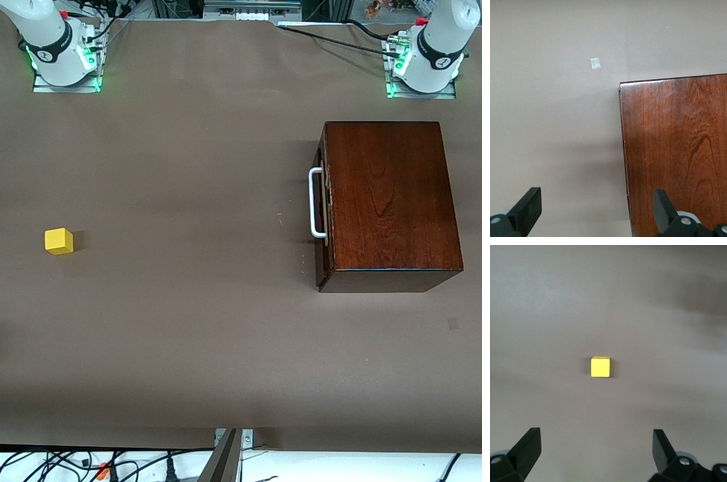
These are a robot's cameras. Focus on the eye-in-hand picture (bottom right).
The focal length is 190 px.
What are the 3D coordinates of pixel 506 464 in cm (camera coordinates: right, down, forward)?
(-5.6, 5.5, 10.3)

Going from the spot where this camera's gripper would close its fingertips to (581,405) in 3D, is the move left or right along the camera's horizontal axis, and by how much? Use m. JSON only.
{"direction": "left", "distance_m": 0.076}

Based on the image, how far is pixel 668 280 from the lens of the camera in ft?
1.697

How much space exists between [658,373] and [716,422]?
24.0 centimetres

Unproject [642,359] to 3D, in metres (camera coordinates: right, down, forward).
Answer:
(0.098, -0.012, 0.556)

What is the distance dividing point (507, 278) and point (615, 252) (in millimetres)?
311

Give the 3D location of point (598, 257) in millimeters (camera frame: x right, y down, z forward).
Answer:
(-26, -289, 517)

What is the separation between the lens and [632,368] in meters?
0.562

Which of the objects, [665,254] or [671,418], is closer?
[665,254]

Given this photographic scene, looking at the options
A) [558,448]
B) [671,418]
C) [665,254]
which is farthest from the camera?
[558,448]

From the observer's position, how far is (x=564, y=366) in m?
0.572

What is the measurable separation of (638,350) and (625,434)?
266mm

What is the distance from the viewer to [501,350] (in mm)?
573

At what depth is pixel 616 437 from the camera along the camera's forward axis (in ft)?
1.967

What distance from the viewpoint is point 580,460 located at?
2.031 ft

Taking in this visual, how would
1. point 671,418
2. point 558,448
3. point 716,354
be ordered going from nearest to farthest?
1. point 716,354
2. point 671,418
3. point 558,448

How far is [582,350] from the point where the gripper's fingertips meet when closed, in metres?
0.415

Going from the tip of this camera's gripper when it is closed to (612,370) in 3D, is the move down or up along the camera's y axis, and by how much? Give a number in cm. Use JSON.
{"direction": "up", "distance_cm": 3.9}

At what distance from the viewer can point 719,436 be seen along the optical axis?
0.580 metres

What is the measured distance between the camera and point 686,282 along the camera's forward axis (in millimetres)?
515

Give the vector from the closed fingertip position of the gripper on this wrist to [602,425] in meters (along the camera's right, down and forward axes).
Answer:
(-0.009, 0.133, 0.432)

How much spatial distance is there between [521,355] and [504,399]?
0.499 ft

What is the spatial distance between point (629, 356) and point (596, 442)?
29.3 centimetres

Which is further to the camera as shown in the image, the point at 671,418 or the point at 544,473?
the point at 544,473

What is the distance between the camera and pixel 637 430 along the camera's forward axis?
0.592 meters

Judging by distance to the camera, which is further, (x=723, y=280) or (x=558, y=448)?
(x=558, y=448)

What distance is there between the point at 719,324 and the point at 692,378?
170 millimetres
